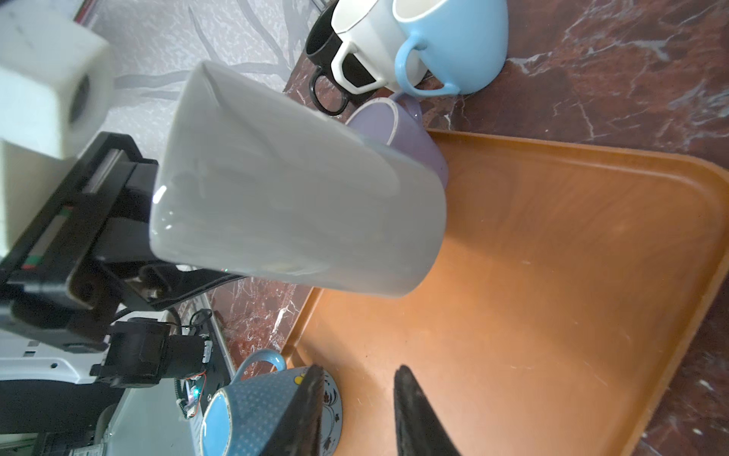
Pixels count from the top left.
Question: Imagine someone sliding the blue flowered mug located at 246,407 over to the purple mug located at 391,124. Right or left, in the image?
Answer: Right

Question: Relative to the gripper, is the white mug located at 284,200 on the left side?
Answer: Yes

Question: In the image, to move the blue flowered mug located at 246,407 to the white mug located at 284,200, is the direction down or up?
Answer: Up

